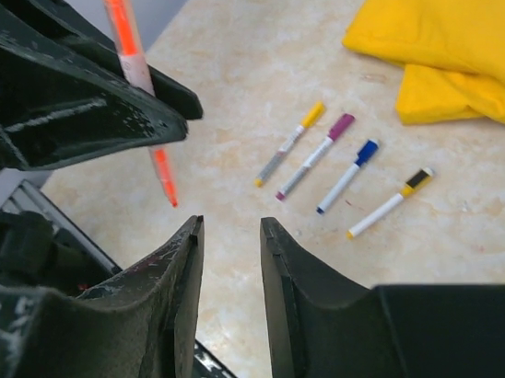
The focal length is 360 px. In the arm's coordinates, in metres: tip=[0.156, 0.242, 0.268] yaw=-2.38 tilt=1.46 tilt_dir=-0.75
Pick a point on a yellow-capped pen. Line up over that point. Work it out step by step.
Yellow-capped pen: pixel (319, 108)
Where the gripper would land: (351, 330)
Offset right in the image ≈ 0.004 m
Offset up in the image ≈ 0.272 m
Image right, in the arm's axes = (cos(yaw), sin(yaw)) = (cos(-2.38), sin(-2.38)) = (-0.724, -0.690)
Image up, in the arm's axes = (-sin(yaw), cos(yaw)) = (0.690, -0.724)
Move = offset right × image right + offset up × image up = 0.004 × (-0.724, -0.690) + 0.272 × (0.690, -0.724) = (0.185, -0.200) m
New position = tip + move = (0.156, 0.242) + (0.185, -0.200) = (0.341, 0.042) m
Length of the move = √(0.185² + (-0.200)²) = 0.272 m
Lined up before the move (within 0.02 m)? 0.272 ≥ 0.02, so no
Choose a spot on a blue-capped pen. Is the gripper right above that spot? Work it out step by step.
Blue-capped pen: pixel (368, 150)
Where the gripper would land: (351, 330)
Offset right in the image ≈ 0.052 m
Offset up in the image ≈ 0.189 m
Image right, in the arm's axes = (cos(yaw), sin(yaw)) = (cos(-2.38), sin(-2.38)) = (-0.724, -0.690)
Image up, in the arm's axes = (-sin(yaw), cos(yaw)) = (0.690, -0.724)
Move = offset right × image right + offset up × image up = 0.052 × (-0.724, -0.690) + 0.189 × (0.690, -0.724) = (0.093, -0.173) m
New position = tip + move = (0.156, 0.242) + (0.093, -0.173) = (0.249, 0.069) m
Length of the move = √(0.093² + (-0.173)²) = 0.196 m
Lined up (within 0.02 m)? 0.196 ≥ 0.02, so no
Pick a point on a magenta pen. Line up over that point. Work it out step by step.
Magenta pen: pixel (347, 119)
Where the gripper would land: (351, 330)
Offset right in the image ≈ 0.037 m
Offset up in the image ≈ 0.242 m
Image right, in the arm's axes = (cos(yaw), sin(yaw)) = (cos(-2.38), sin(-2.38)) = (-0.724, -0.690)
Image up, in the arm's axes = (-sin(yaw), cos(yaw)) = (0.690, -0.724)
Move = offset right × image right + offset up × image up = 0.037 × (-0.724, -0.690) + 0.242 × (0.690, -0.724) = (0.140, -0.201) m
New position = tip + move = (0.156, 0.242) + (0.140, -0.201) = (0.296, 0.041) m
Length of the move = √(0.140² + (-0.201)²) = 0.245 m
Lined up before the move (within 0.02 m)? 0.245 ≥ 0.02, so no
